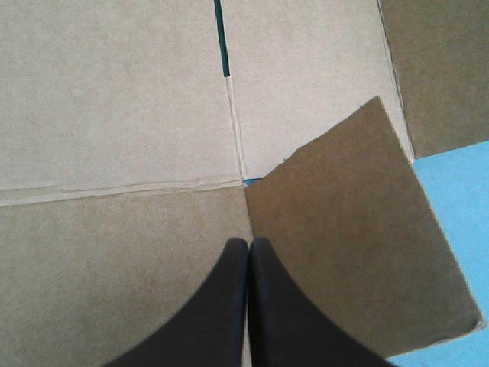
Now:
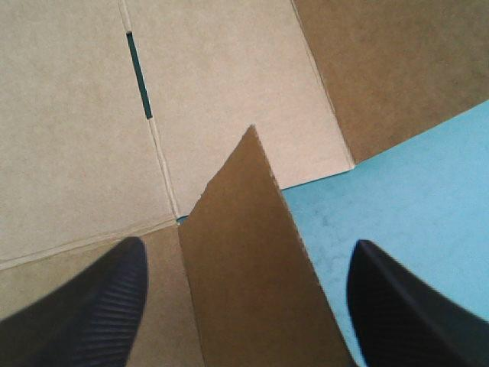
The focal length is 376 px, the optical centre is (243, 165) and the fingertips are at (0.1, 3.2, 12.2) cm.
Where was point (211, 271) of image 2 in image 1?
[290, 232]
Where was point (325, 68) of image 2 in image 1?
[400, 61]
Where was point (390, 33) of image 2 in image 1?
[483, 39]
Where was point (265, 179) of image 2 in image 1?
[391, 149]
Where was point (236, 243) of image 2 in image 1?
[334, 208]
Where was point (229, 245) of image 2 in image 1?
[322, 209]
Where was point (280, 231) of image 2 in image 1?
[403, 200]
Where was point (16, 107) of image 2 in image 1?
[92, 36]
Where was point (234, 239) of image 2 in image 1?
[331, 204]
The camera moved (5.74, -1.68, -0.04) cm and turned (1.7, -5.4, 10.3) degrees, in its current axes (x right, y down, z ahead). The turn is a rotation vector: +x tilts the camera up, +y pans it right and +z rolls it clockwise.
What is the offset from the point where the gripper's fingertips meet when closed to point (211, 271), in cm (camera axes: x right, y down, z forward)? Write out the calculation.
Match in image 1: (290, 232)
Lens distortion: small
Corrected for the turn = (290, 232) rotated by (-1.7, 5.4, -10.3) degrees = (339, 232)
Disparity in x = 339 - 211 = 128 px
Pixels from centre = 339 - 243 = 96 px
Depth = (focal length * move right - pixels from centre * move ahead) / disparity = (376 * 5.74 - 96 * (-0.04)) / 128 = (2158.24 - (-3.84)) / 128 = 2162.08 / 128 = 16.9 cm
Right of the camera = (x - centre x) * depth / focal length = (211 - 243) * 16.9 / 376 = -1.4 cm
Down from the camera = (y - centre y) * depth / focal length = (271 - 165) * 16.9 / 376 = 4.8 cm
From the fingertips = (right, down, depth) - fingertips = (-1.4, 4.8, 16.9) - (0.1, 3.2, 12.2) = (-1.5, 1.6, 4.7) cm
If I closed now, would that point be between the fingertips? no
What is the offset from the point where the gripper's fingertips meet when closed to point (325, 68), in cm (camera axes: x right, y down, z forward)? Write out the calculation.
Match in image 1: (400, 61)
Lens distortion: small
Corrected for the turn = (400, 61) rotated by (-1.7, 5.4, -10.3) degrees = (420, 38)
Disparity in x = 420 - 325 = 95 px
Pixels from centre = 420 - 243 = 177 px
Depth = (focal length * move right - pixels from centre * move ahead) / disparity = (376 * 5.74 - 177 * (-0.04)) / 95 = (2158.24 - (-7.08)) / 95 = 2165.32 / 95 = 22.8 cm
Right of the camera = (x - centre x) * depth / focal length = (325 - 243) * 22.8 / 376 = 5.0 cm
Down from the camera = (y - centre y) * depth / focal length = (68 - 165) * 22.8 / 376 = -5.9 cm
From the fingertips = (right, down, depth) - fingertips = (5.0, -5.9, 22.8) - (0.1, 3.2, 12.2) = (4.9, -9.1, 10.6) cm
If I closed now, would that point be between the fingertips? no
